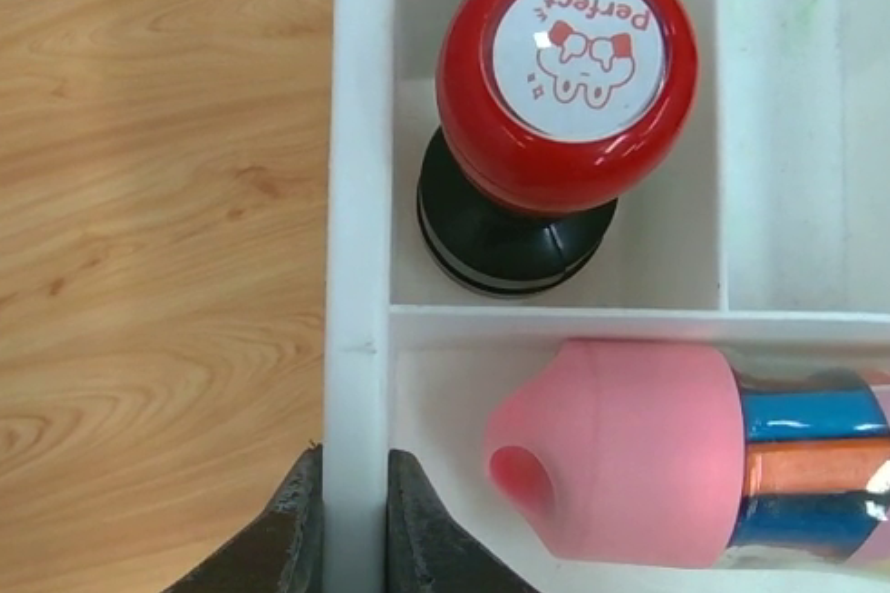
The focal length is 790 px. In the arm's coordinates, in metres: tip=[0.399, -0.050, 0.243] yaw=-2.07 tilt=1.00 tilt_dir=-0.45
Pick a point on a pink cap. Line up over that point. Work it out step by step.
Pink cap: at (613, 439)
Going straight down, the gripper lands at: (356, 467)
Gap right in the picture ≈ 0.044 m
Gap up in the picture ≈ 0.005 m
Picture right, in the arm's axes = (cos(yaw), sin(yaw)) = (cos(-2.07), sin(-2.07)) = (-0.479, -0.878)
Picture up, in the arm's axes = (-sin(yaw), cos(yaw)) = (0.878, -0.479)
Move = gap right × picture right + gap up × picture up = 0.044 × (-0.479, -0.878) + 0.005 × (0.878, -0.479) = (-0.017, -0.041) m
Goal = tip + move = (0.399, -0.050) + (-0.017, -0.041) = (0.382, -0.091) m
Length of the move = √((-0.017)² + (-0.041)²) = 0.044 m
Lined up already (within 0.02 m)? 0.044 ≥ 0.02, so no
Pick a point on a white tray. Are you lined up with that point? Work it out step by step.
White tray: at (876, 209)
Going straight down, the gripper lands at: (356, 467)
Gap right in the picture ≈ 0.109 m
Gap up in the picture ≈ 0.056 m
Picture right, in the arm's axes = (cos(yaw), sin(yaw)) = (cos(-2.07), sin(-2.07)) = (-0.479, -0.878)
Picture up, in the arm's axes = (-sin(yaw), cos(yaw)) = (0.878, -0.479)
Move = gap right × picture right + gap up × picture up = 0.109 × (-0.479, -0.878) + 0.056 × (0.878, -0.479) = (-0.003, -0.123) m
Goal = tip + move = (0.399, -0.050) + (-0.003, -0.123) = (0.396, -0.173) m
Length of the move = √((-0.003)² + (-0.123)²) = 0.123 m
Lined up (within 0.02 m)? 0.123 ≥ 0.02, so no
